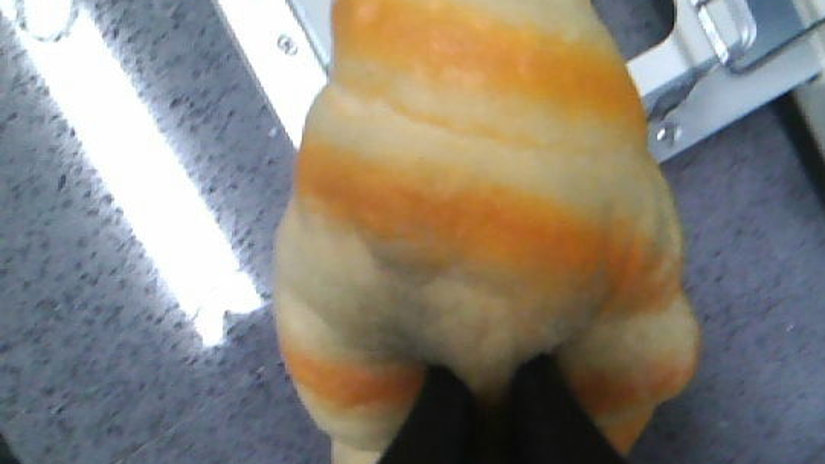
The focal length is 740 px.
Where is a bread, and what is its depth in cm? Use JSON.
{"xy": [479, 225], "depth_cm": 10.3}
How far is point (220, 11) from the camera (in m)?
0.226
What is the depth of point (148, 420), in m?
0.242
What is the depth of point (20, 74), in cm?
23.6
